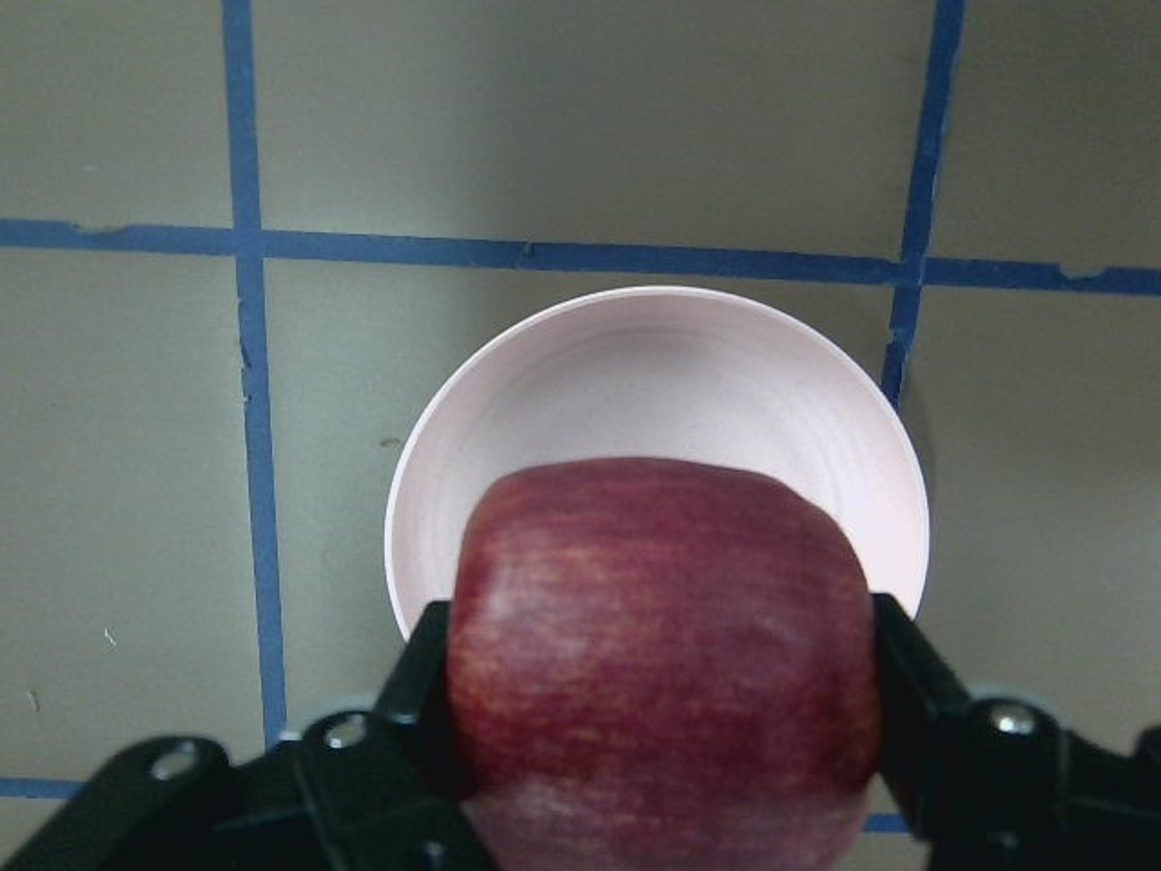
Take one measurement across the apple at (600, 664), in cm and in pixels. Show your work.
Real size ≈ 6.5 cm
Edge pixels: (447, 664), (873, 664)
Size in the image = 873 - 447 = 426 px
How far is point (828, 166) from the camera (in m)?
0.300
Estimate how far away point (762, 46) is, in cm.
28.9
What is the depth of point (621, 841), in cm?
11.9
